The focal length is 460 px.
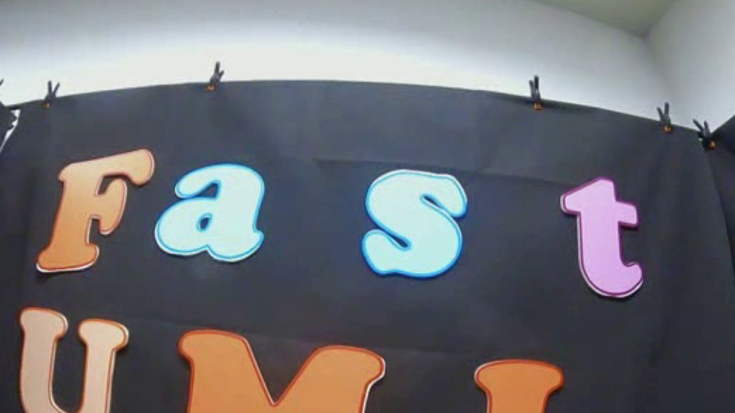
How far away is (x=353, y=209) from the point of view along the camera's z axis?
0.831m

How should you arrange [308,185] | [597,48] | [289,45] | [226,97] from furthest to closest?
1. [597,48]
2. [289,45]
3. [226,97]
4. [308,185]

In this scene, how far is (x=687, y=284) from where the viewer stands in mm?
754

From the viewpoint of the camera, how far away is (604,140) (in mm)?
930

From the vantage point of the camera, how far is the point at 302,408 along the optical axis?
661 millimetres

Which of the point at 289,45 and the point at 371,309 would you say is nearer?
the point at 371,309

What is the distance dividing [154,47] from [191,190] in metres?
1.262

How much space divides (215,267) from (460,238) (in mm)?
440

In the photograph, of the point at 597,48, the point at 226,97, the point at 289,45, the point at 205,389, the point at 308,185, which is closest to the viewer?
the point at 205,389

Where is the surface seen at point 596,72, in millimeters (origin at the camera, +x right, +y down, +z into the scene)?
(1083, -788, 1961)

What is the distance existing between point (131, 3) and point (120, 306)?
1.906m

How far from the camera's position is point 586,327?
72.3 centimetres

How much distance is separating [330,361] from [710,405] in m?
0.747

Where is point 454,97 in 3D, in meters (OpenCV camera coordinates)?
(0.191, -0.281, 0.990)

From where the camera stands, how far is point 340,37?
182.2 centimetres

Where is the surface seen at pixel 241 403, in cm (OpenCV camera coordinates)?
(-20.6, 36.2, 66.6)

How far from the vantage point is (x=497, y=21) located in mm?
2020

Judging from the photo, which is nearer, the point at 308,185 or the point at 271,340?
the point at 271,340

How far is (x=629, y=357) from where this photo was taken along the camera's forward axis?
0.698 m

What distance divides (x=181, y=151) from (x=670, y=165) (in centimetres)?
108.9

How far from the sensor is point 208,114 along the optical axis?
39.32 inches

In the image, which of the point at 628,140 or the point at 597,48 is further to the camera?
the point at 597,48

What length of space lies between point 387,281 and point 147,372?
46.9cm
